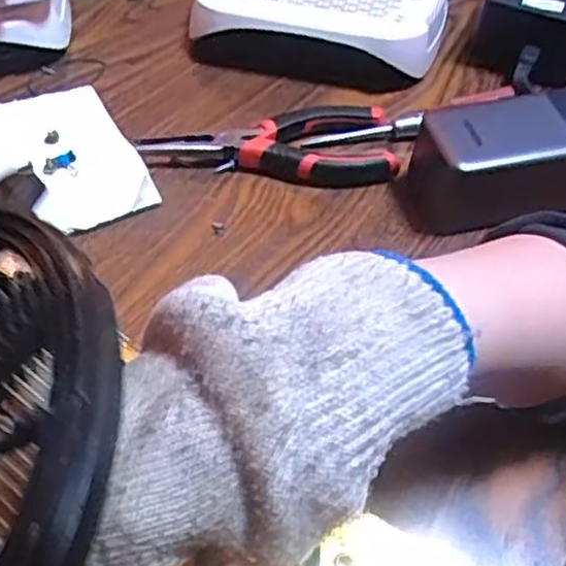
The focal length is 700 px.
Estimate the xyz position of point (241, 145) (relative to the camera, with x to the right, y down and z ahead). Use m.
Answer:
(-0.026, -0.084, 0.439)

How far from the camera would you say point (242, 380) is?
0.178 meters

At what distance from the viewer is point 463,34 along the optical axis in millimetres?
564

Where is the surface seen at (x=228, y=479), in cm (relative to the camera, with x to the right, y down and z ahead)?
(-1.4, 5.1, 17.7)

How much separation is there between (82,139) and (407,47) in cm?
22.1

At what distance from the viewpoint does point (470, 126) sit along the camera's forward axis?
1.300 feet

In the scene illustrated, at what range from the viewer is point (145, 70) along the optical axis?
507mm

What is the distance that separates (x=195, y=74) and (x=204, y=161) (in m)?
0.097

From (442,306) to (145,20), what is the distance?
426 millimetres

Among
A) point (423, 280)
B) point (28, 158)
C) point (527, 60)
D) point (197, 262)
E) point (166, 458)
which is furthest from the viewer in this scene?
point (527, 60)

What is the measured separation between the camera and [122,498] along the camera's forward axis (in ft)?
0.577

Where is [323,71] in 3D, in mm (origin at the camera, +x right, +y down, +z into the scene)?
(26, -145, 506)

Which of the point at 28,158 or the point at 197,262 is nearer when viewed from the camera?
the point at 197,262

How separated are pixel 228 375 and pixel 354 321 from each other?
3.7 cm

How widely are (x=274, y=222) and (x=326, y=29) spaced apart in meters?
0.139

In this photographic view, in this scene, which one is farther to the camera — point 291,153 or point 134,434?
point 291,153

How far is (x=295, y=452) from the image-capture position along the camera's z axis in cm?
17.9

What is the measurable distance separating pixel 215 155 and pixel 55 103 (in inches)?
4.72

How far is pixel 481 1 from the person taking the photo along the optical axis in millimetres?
575

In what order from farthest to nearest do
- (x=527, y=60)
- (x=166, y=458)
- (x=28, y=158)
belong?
(x=527, y=60), (x=28, y=158), (x=166, y=458)

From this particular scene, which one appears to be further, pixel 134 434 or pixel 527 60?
pixel 527 60

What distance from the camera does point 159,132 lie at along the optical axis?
464 millimetres

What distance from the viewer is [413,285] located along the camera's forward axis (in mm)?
198
